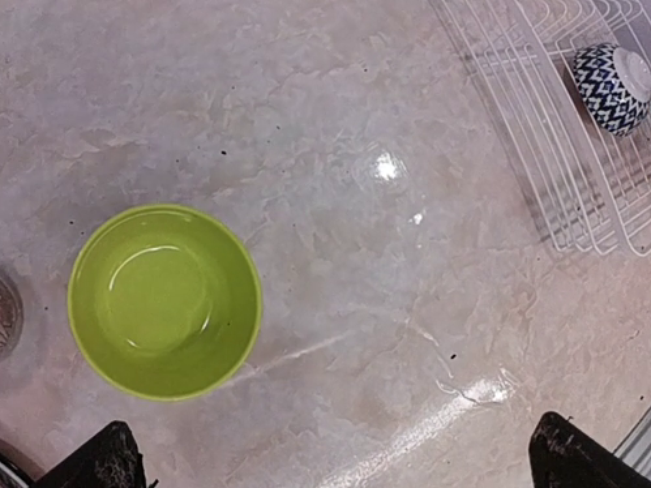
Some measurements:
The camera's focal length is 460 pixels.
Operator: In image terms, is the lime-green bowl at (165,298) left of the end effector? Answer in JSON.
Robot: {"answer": true}
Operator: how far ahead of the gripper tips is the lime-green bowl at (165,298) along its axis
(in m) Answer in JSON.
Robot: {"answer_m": 0.170}
